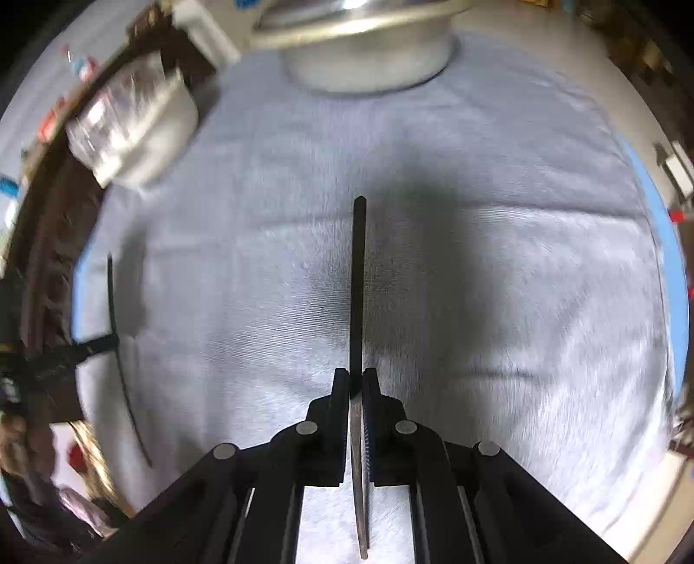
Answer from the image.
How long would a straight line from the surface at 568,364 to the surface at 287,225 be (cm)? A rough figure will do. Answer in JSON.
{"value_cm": 23}
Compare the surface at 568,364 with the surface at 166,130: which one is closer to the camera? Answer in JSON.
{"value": "surface at 568,364"}
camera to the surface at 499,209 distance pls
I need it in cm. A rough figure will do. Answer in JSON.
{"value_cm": 16}
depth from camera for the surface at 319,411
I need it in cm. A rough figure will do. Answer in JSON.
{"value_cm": 9}
